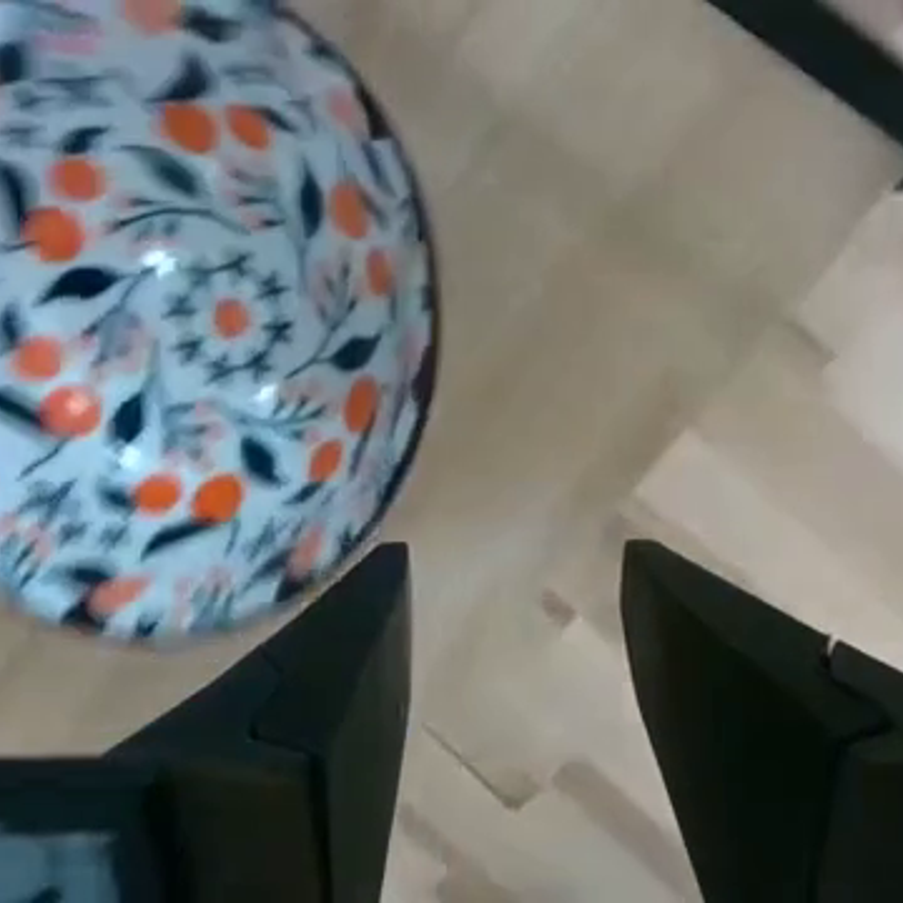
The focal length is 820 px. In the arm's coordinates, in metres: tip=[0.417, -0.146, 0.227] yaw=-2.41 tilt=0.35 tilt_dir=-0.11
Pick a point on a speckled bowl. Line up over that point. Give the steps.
Speckled bowl: at (136, 314)
Spot straight below the gripper: (590, 492)
Gap right in the picture ≈ -0.090 m
Gap up in the picture ≈ 0.040 m
Picture right, in the arm's axes = (cos(yaw), sin(yaw)) = (cos(-2.41), sin(-2.41)) = (-0.744, -0.668)
Picture up, in the arm's axes = (-sin(yaw), cos(yaw)) = (0.668, -0.744)
Move = gap right × picture right + gap up × picture up = -0.090 × (-0.744, -0.668) + 0.040 × (0.668, -0.744) = (0.094, 0.030) m
Target = tip + move = (0.417, -0.146) + (0.094, 0.030) = (0.511, -0.116) m
Distance to move = √(0.094² + 0.030²) = 0.099 m
Lined up to begin with (within 0.02 m)? 0.099 ≥ 0.02, so no
